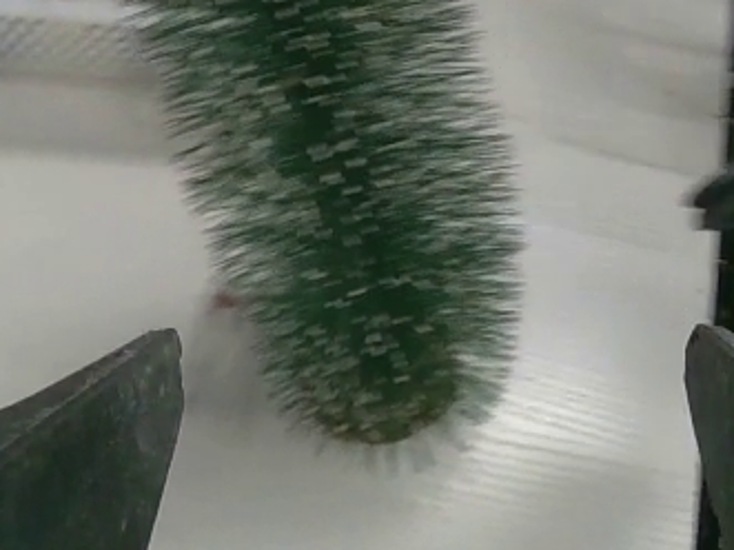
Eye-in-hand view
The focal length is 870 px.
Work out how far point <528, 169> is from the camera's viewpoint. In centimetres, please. 54.2
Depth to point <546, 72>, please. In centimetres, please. 57.7
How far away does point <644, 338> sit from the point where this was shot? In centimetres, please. 49.4
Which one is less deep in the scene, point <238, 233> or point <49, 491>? point <49, 491>
